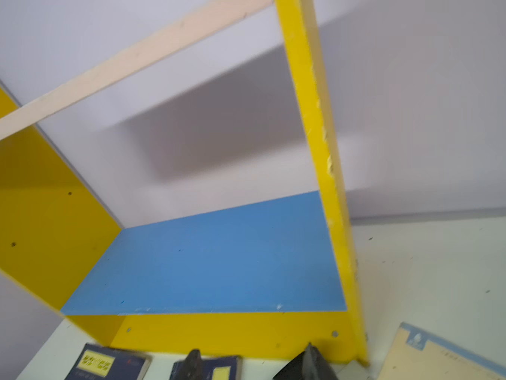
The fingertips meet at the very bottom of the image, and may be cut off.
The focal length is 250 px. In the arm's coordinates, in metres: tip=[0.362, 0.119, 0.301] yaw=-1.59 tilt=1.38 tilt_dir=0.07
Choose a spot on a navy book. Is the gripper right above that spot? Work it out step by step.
Navy book: at (221, 369)
Spot straight below the gripper: below the picture
Gap right in the picture ≈ -0.174 m
Gap up in the picture ≈ 0.133 m
Picture right, in the arm's axes = (cos(yaw), sin(yaw)) = (cos(-1.59), sin(-1.59)) = (-0.019, -1.000)
Picture up, in the arm's axes = (-sin(yaw), cos(yaw)) = (1.000, -0.019)
Move = gap right × picture right + gap up × picture up = -0.174 × (-0.019, -1.000) + 0.133 × (1.000, -0.019) = (0.136, 0.171) m
Goal = tip + move = (0.362, 0.119) + (0.136, 0.171) = (0.498, 0.290) m
Distance to move = √(0.136² + 0.171²) = 0.218 m
Lined up (within 0.02 m)? 0.218 ≥ 0.02, so no
